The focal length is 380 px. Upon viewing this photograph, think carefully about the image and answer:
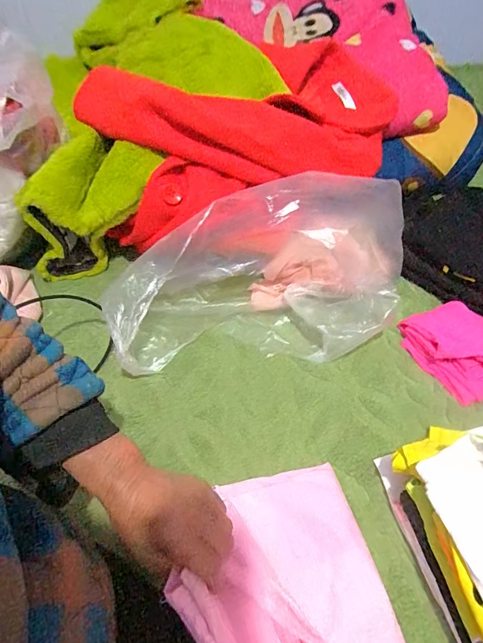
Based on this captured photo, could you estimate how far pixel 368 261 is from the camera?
55.3cm

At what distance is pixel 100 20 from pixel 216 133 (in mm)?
498

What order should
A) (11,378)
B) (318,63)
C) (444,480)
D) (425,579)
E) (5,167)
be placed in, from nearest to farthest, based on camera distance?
(11,378)
(444,480)
(425,579)
(5,167)
(318,63)

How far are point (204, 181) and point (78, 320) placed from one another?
0.975ft

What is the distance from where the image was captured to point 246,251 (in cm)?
54.7

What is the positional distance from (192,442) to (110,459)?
0.517ft

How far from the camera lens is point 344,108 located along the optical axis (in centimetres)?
62.1

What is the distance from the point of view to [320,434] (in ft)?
1.563

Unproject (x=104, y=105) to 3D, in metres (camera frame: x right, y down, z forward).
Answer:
(-0.221, -0.349, 0.618)

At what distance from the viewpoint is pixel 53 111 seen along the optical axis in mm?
603

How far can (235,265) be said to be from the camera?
21.95 inches

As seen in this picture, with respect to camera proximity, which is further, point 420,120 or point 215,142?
point 420,120

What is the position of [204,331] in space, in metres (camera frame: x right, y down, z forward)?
(-0.056, 0.016, 0.585)

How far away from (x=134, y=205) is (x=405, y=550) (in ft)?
1.860

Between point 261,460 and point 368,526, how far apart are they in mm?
136

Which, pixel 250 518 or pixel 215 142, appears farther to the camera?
pixel 215 142

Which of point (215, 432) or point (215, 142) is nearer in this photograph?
point (215, 432)

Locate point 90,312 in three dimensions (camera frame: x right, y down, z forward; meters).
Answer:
(-0.243, -0.014, 0.616)

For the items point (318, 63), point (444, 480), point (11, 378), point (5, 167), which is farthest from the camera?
point (318, 63)

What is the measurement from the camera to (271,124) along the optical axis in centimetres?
53.4

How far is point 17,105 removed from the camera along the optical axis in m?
0.511

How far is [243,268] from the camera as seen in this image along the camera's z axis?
0.561 m

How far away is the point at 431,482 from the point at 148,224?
508 millimetres
